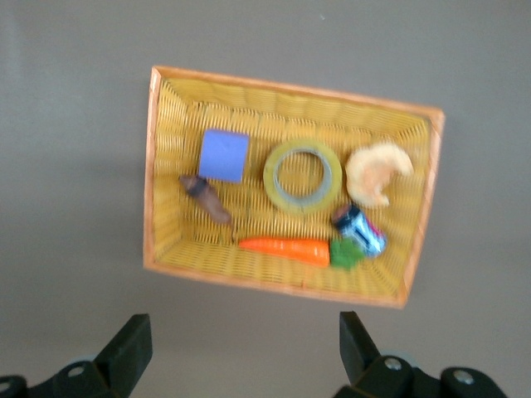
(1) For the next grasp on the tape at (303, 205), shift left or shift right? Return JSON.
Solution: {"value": "right"}
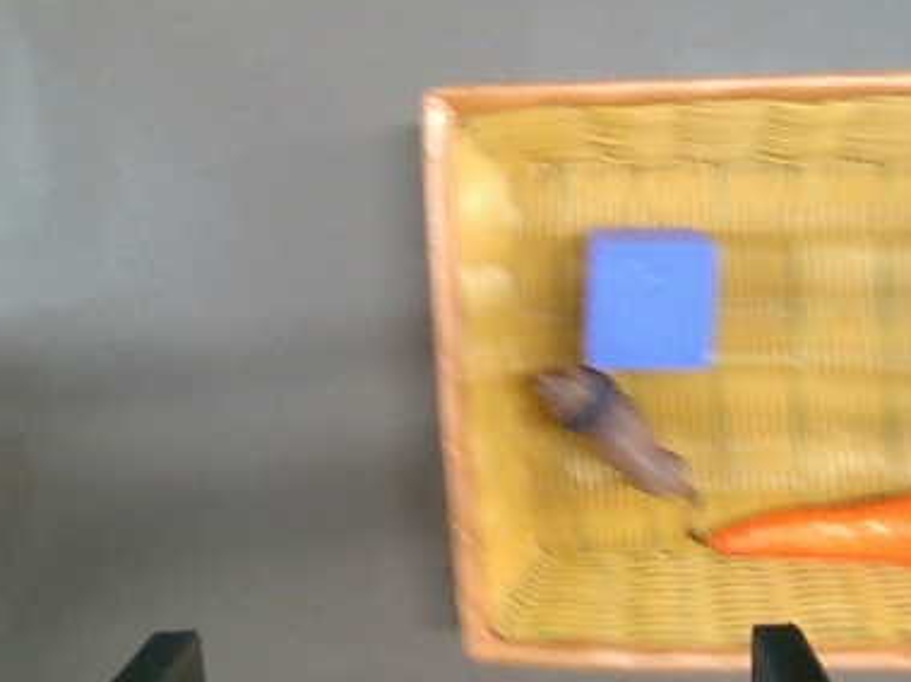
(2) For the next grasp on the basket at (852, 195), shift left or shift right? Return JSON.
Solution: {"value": "right"}
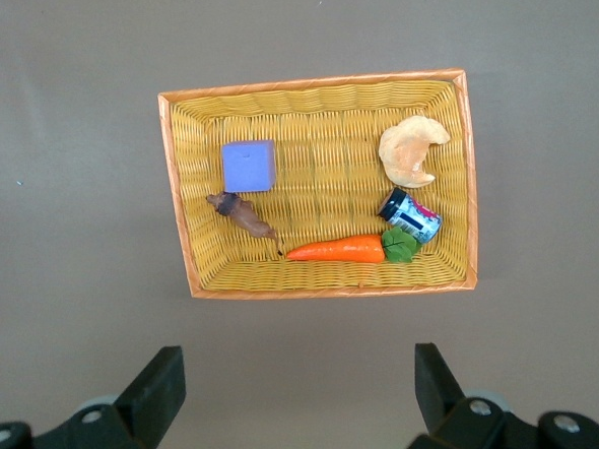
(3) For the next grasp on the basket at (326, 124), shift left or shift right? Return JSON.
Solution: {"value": "right"}
